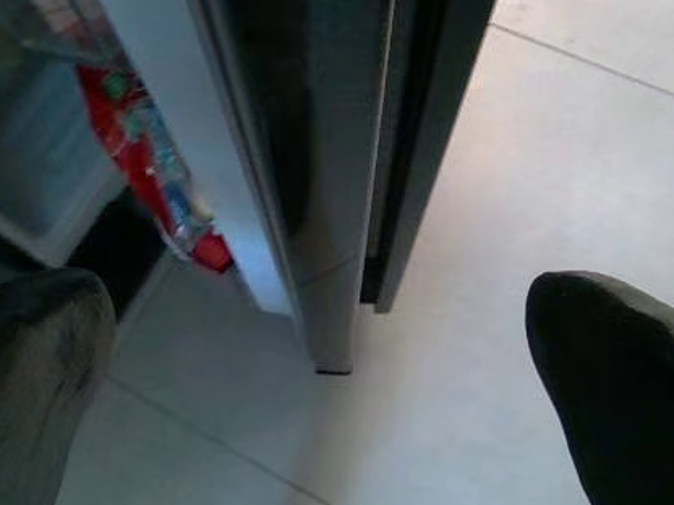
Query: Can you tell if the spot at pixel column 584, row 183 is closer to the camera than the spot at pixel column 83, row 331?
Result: No.
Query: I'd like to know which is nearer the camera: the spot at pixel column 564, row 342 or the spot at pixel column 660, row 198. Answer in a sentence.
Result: The spot at pixel column 564, row 342 is nearer.
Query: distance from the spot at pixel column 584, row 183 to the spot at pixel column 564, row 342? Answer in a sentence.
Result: It's about 0.716 m.
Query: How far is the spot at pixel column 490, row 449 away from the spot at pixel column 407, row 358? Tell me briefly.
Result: Around 0.119 m.
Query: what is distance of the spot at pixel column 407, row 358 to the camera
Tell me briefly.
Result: 0.695 m from the camera.
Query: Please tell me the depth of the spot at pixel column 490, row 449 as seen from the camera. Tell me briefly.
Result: Around 0.666 m.
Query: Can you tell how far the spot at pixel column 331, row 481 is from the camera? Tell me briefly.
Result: Estimated at 0.667 m.
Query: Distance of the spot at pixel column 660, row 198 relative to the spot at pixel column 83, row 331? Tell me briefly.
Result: 0.783 m or so.
